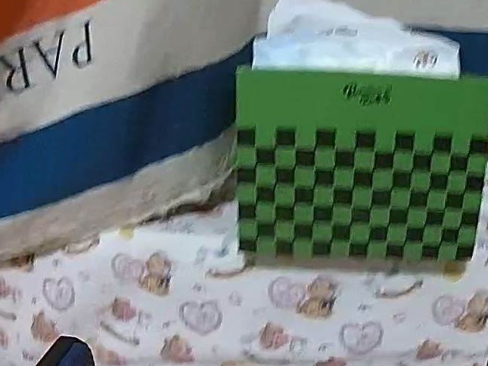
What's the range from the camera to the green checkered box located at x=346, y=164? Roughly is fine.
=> 12 in.
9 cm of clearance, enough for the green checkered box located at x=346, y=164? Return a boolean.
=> False
